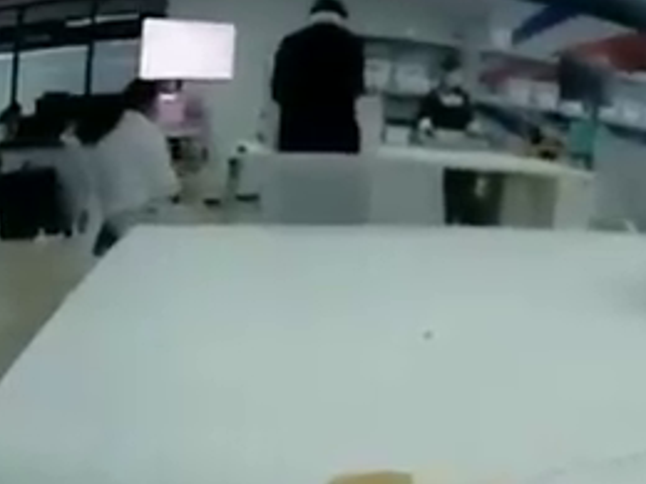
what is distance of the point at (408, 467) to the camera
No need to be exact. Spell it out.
thirty-nine centimetres
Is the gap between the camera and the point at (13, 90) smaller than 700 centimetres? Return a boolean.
true
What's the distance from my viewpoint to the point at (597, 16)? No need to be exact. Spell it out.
three hundred fifty-eight centimetres
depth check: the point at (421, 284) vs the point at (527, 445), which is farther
the point at (421, 284)
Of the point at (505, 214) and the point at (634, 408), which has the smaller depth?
the point at (634, 408)
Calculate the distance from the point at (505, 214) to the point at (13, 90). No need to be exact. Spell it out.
four hundred five centimetres
